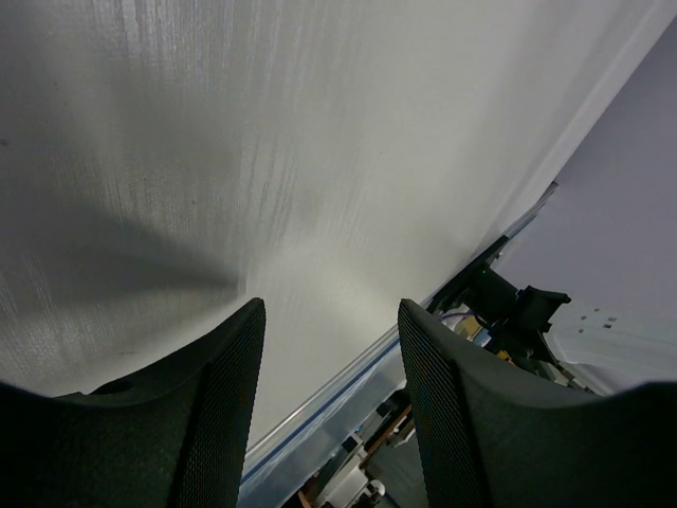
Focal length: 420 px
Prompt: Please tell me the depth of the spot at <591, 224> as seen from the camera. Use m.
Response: 0.750 m.

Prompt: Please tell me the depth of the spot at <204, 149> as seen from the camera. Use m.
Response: 0.097 m.

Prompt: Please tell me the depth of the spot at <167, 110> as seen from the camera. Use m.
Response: 0.083 m.

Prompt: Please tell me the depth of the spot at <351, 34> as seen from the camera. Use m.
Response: 0.108 m.

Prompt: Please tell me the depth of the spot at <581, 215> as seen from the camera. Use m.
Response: 0.755 m.

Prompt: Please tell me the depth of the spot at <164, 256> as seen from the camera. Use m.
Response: 0.110 m.

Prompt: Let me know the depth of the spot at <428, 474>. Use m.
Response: 0.104 m.

